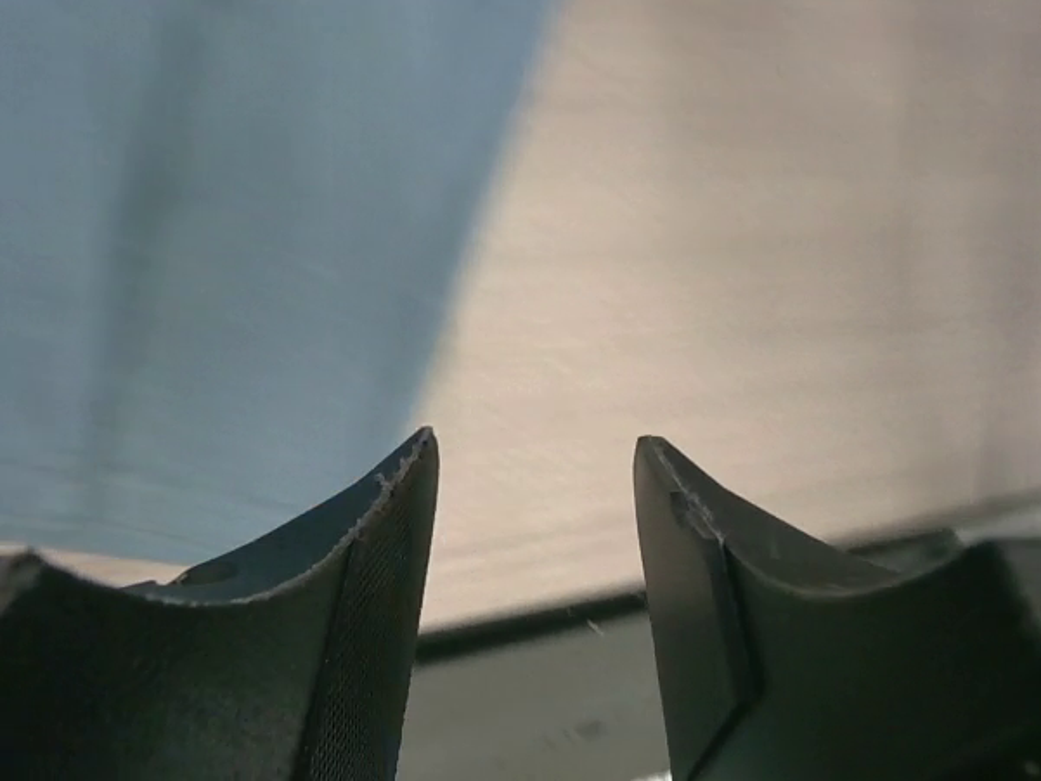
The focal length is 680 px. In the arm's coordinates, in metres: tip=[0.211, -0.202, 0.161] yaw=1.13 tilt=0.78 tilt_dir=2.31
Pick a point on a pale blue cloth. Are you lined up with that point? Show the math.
Pale blue cloth: at (252, 135)
Going straight down, the gripper lands at: (420, 355)
Error right in the image ≈ -0.060 m
Error up in the image ≈ 0.085 m
Image right, in the arm's axes = (cos(yaw), sin(yaw)) = (cos(1.13), sin(1.13)) = (0.427, 0.904)
Image up, in the arm's axes = (-sin(yaw), cos(yaw)) = (-0.904, 0.427)
Move = error right × image right + error up × image up = -0.060 × (0.427, 0.904) + 0.085 × (-0.904, 0.427) = (-0.102, -0.018) m
Target = tip + move = (0.211, -0.202) + (-0.102, -0.018) = (0.109, -0.220) m
Length of the move = √((-0.102)² + (-0.018)²) = 0.104 m
Lined up (within 0.02 m)? 0.104 ≥ 0.02, so no
